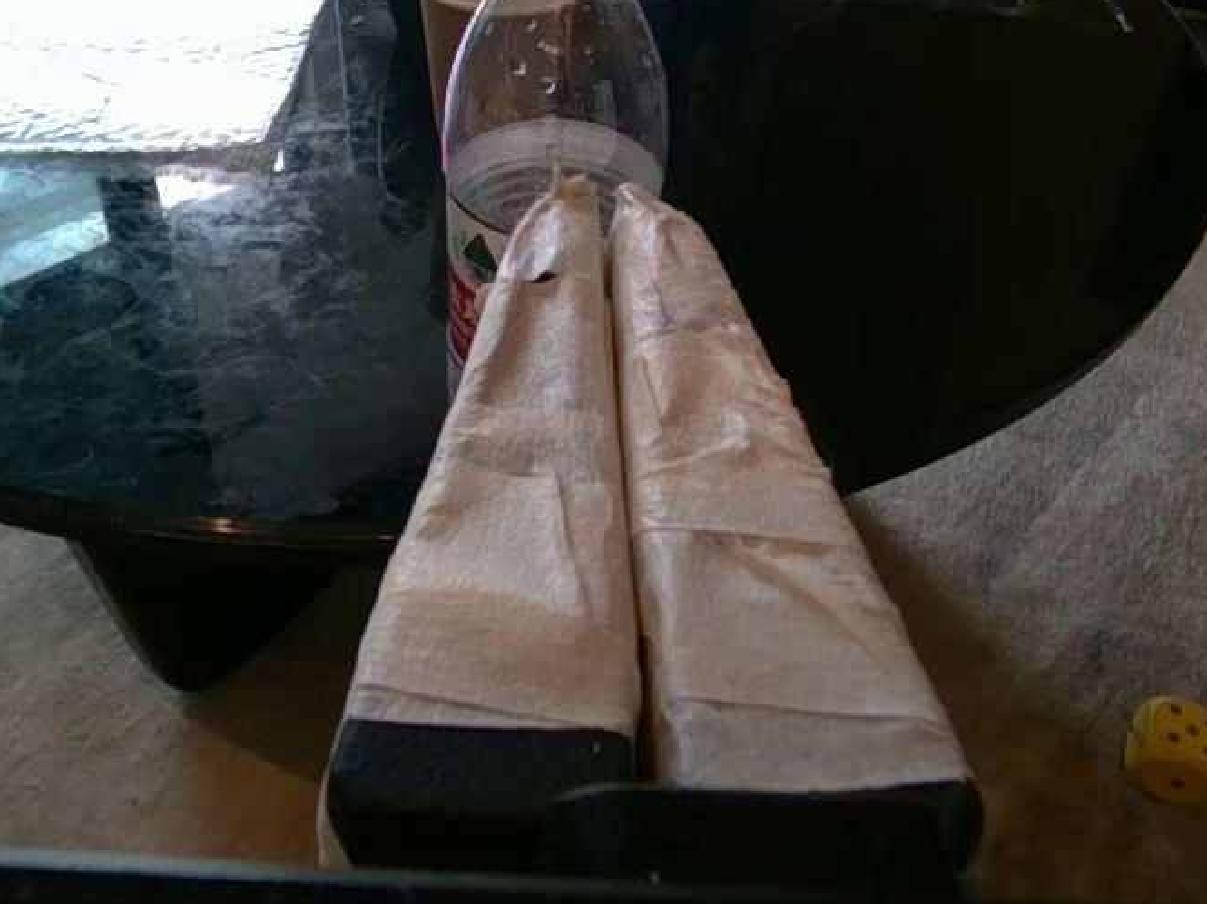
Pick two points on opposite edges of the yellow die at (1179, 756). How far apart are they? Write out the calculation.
Real size ≈ 6.8 cm
Opposite edges: (1172, 801), (1189, 699)
Apparent size = √((1189 − 1172)² + (801 − 699)²) = 103 px
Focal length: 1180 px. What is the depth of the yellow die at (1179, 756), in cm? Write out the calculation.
Depth = focal length × real size ÷ apparent size = 1180 × 6.8 ÷ 103 = 77.9 cm
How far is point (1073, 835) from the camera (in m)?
0.788
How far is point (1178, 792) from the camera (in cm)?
79.1
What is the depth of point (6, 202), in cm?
56.2
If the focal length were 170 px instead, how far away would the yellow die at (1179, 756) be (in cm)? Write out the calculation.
Depth = focal length × real size ÷ apparent size = 170 × 6.8 ÷ 103 = 11.2 cm
